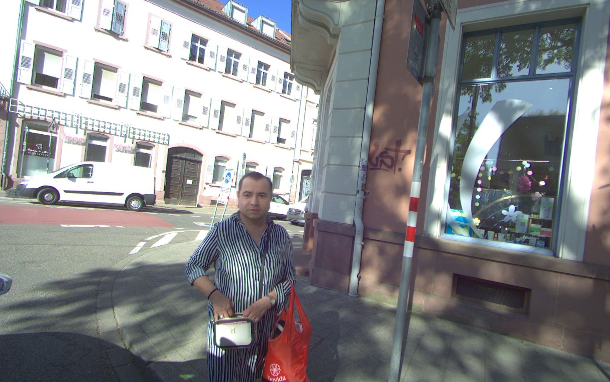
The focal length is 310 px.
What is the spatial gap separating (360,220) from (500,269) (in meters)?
1.71

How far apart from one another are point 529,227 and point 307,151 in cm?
2249

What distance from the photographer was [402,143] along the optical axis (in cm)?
419

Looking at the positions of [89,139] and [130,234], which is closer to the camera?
[130,234]

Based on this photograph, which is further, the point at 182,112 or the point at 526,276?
the point at 182,112

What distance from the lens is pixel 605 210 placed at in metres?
3.19

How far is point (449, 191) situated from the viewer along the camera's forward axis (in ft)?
13.3

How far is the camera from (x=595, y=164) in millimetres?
3242

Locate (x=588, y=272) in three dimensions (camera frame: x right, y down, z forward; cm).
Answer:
(283, 70, 314)

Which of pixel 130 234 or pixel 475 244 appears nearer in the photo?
pixel 475 244

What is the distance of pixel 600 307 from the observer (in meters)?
3.10

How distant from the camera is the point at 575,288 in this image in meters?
3.20

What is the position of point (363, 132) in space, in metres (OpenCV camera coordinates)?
(0.80, -0.90, 4.39)

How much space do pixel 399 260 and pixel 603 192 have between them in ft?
7.17

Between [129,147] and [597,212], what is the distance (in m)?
20.1

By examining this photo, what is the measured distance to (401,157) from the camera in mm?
4199

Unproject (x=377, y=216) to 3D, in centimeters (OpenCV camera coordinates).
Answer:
(98, 23, 432)

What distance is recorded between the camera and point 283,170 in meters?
24.8

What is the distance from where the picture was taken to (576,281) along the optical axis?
10.5ft

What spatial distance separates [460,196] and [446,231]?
1.52 feet

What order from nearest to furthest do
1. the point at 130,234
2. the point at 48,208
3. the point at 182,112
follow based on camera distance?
the point at 130,234
the point at 48,208
the point at 182,112

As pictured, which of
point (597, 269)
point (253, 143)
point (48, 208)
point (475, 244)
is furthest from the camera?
point (253, 143)

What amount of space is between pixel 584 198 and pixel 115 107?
2029 cm
